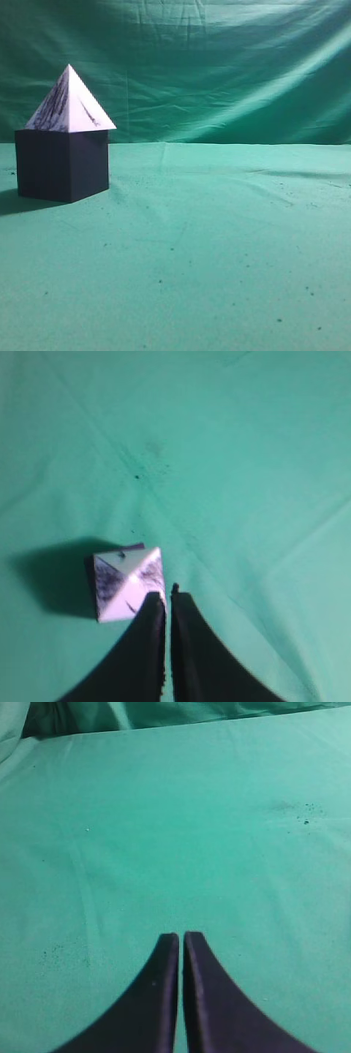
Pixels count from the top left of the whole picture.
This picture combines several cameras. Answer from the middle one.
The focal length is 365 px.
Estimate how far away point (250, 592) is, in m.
0.41
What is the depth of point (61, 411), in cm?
44.5
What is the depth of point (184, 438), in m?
0.45
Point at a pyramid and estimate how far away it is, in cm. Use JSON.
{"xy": [124, 581], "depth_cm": 32.7}
